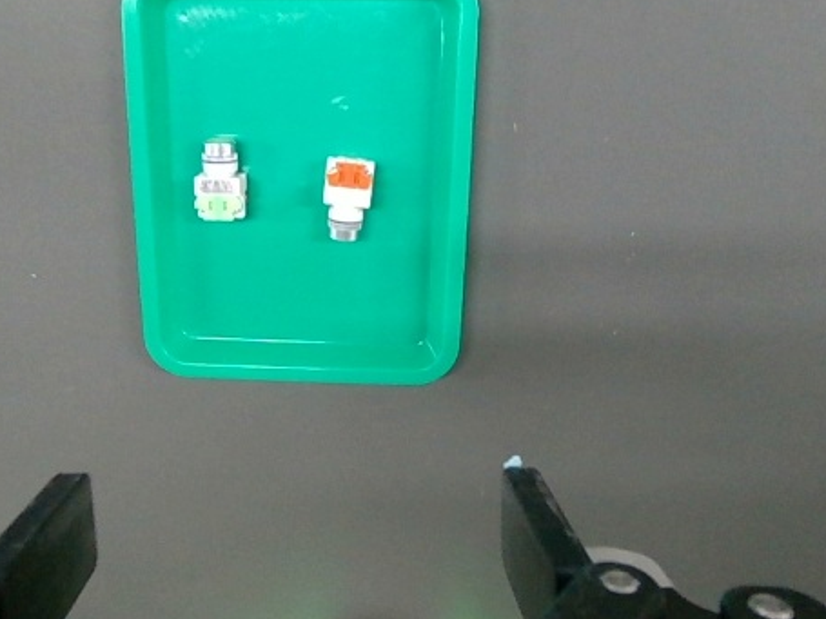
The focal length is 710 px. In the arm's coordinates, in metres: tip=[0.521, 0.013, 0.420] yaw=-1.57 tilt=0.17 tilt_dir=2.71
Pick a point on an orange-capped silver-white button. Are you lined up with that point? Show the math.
Orange-capped silver-white button: at (347, 195)
Going straight down, the gripper lands at: (368, 208)
Offset right in the picture ≈ -0.017 m
Offset up in the picture ≈ 0.011 m
Picture right, in the arm's axes = (cos(yaw), sin(yaw)) = (cos(-1.57), sin(-1.57)) = (0.001, -1.000)
Picture up, in the arm's axes = (-sin(yaw), cos(yaw)) = (1.000, 0.001)
Move = offset right × picture right + offset up × picture up = -0.017 × (0.001, -1.000) + 0.011 × (1.000, 0.001) = (0.011, 0.017) m
Target = tip + move = (0.521, 0.013) + (0.011, 0.017) = (0.532, 0.030) m
Distance to move = √(0.011² + 0.017²) = 0.02025 m
Lined up (within 0.02 m)? 0.02025 ≥ 0.02, so no
